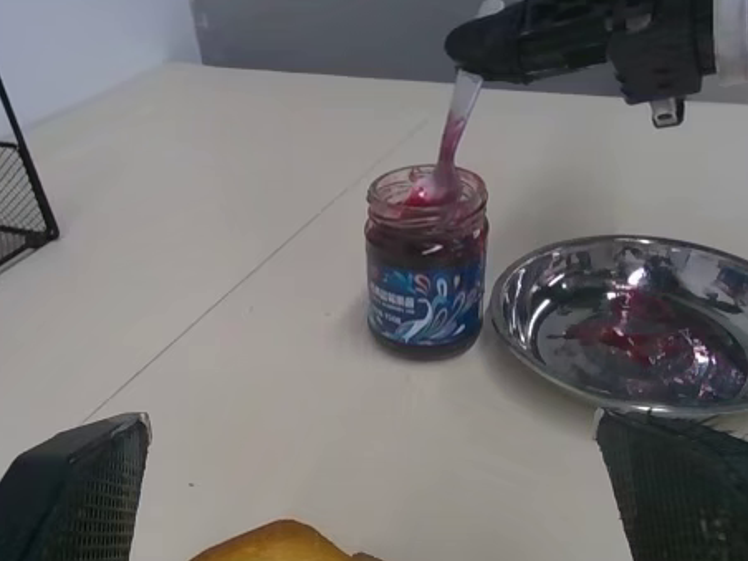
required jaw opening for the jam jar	2.0 in.
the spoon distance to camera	11.2 in.
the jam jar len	3.5 in.
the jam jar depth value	11.2 in.
